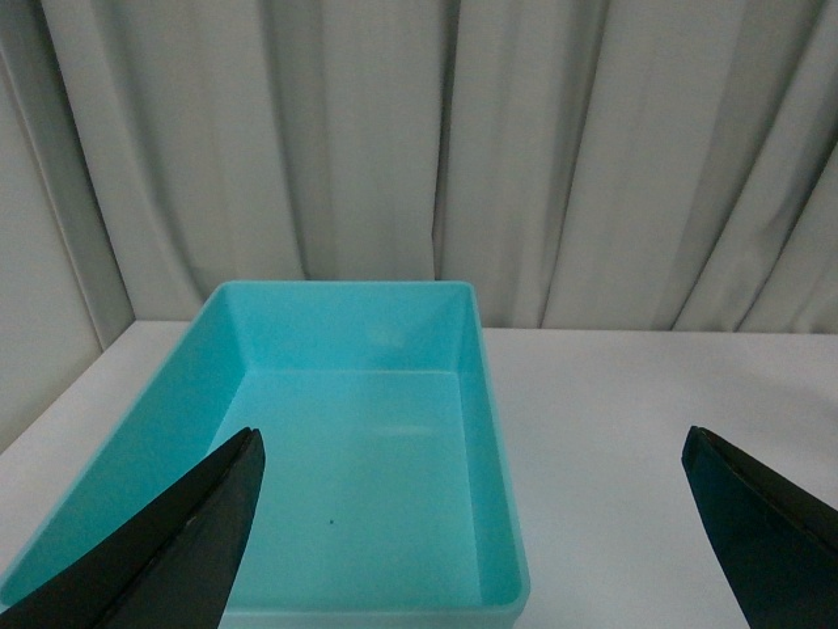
**Question:** In a straight line, how far is the turquoise bin located at (x=492, y=431) from the fingertips?
[a] 0.221 meters
[b] 0.126 meters
[c] 0.071 meters
**Answer:** a

